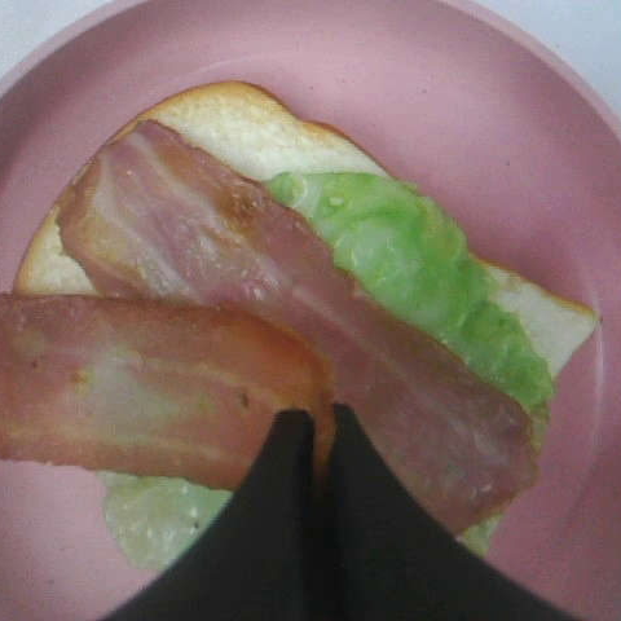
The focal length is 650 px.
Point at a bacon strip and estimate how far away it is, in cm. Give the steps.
Pixel: (161, 220)
Edges: (84, 172), (533, 478)
Apparent span = √((533 - 84)² + (478 - 172)²) = 543 px
Real span ≈ 13.7 cm
Depth = focal length · real span / apparent span = 650 · 13.7 / 543 = 16.4 cm
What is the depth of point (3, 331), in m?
0.152
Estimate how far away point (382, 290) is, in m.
0.164
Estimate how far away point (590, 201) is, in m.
0.180
